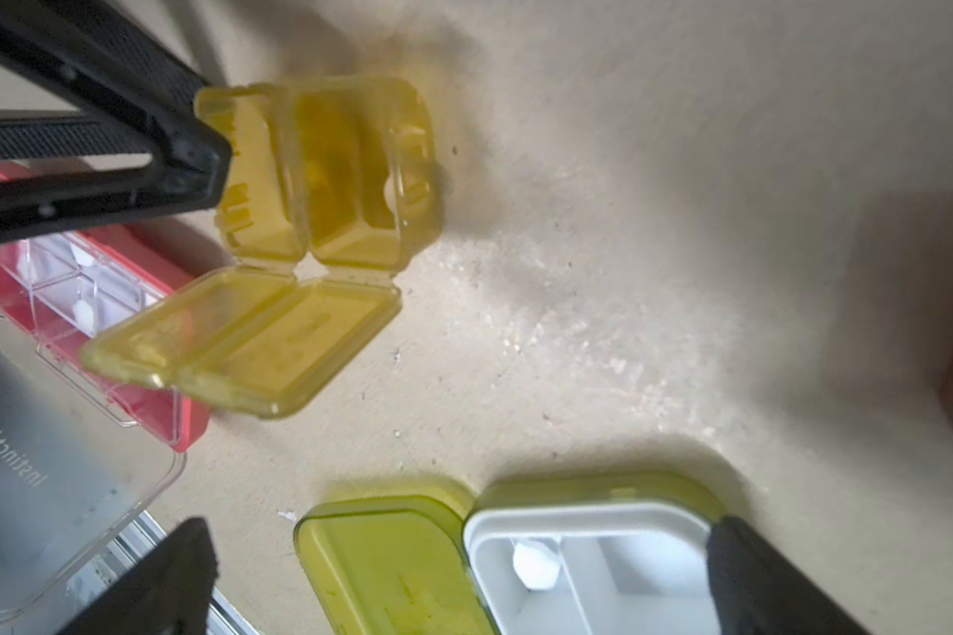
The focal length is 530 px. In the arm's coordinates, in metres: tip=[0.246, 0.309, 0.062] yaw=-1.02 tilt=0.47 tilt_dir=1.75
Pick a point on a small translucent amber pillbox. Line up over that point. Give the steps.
Small translucent amber pillbox: pixel (321, 172)
Spot straight below the gripper: (546, 409)
Error right in the image: about -0.048 m
Error up in the image: about 0.057 m
Image right, in the arm's axes = (cos(yaw), sin(yaw)) = (cos(-1.02), sin(-1.02)) = (0.523, -0.852)
Image up, in the arm's axes = (-sin(yaw), cos(yaw)) = (0.852, 0.523)
Move = error right * image right + error up * image up = -0.048 * (0.523, -0.852) + 0.057 * (0.852, 0.523) = (0.023, 0.071) m
New position = tip + move = (0.246, 0.309) + (0.023, 0.071) = (0.269, 0.380) m
Distance to move = sqrt(0.023^2 + 0.071^2) = 0.075 m
Lined up to begin with (within 0.02 m)? 0.075 >= 0.02, so no
